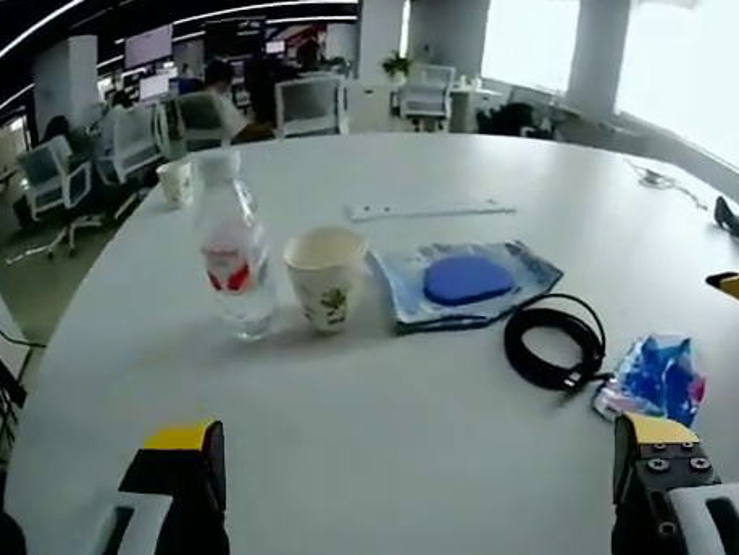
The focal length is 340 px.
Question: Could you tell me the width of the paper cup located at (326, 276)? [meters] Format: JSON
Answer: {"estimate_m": 0.063}

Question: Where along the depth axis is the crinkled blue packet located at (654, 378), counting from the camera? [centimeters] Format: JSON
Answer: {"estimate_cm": 25.7}

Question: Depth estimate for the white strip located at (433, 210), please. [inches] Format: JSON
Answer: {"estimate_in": 22.1}

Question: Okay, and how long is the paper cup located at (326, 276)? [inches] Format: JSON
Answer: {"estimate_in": 3.5}

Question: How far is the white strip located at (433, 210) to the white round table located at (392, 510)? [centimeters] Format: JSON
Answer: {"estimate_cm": 46.0}

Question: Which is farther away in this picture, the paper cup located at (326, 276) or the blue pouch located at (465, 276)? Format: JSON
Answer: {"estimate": "blue pouch"}

